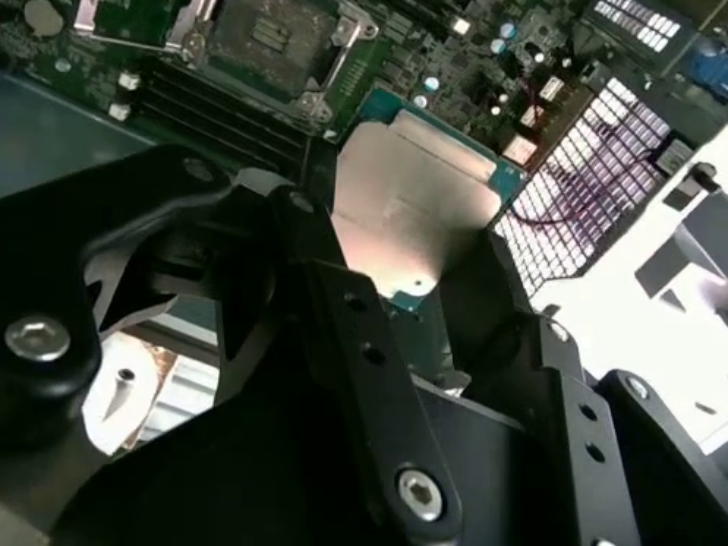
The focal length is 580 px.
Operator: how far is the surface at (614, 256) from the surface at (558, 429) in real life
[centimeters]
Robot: 15.6cm.
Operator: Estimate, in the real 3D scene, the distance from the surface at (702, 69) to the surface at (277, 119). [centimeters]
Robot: 22.3cm.
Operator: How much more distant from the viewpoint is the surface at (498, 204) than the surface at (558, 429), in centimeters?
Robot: 5.8cm.
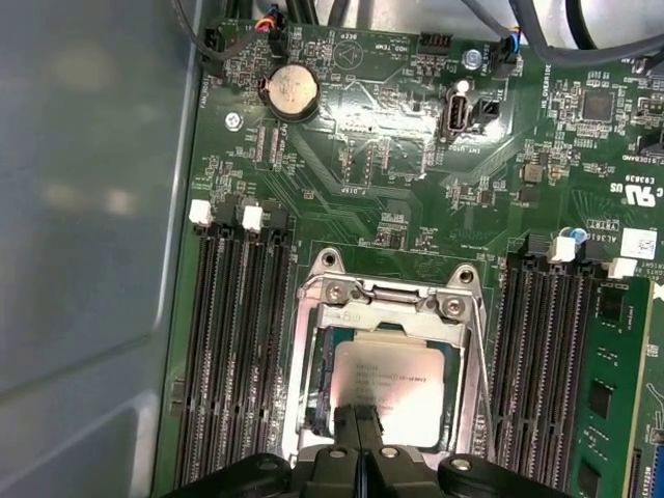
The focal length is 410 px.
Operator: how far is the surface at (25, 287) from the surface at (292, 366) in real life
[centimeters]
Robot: 9.9cm.
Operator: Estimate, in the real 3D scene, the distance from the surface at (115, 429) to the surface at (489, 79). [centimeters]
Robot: 19.6cm.
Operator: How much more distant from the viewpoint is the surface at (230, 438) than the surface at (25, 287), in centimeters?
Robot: 7.4cm.
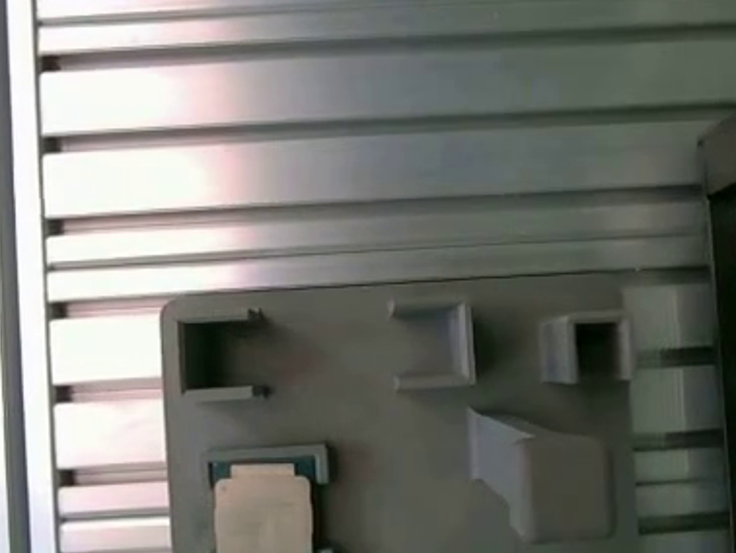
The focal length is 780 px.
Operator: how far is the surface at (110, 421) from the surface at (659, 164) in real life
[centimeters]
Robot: 29.1cm.
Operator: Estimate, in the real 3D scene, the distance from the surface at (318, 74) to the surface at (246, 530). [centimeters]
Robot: 21.6cm.
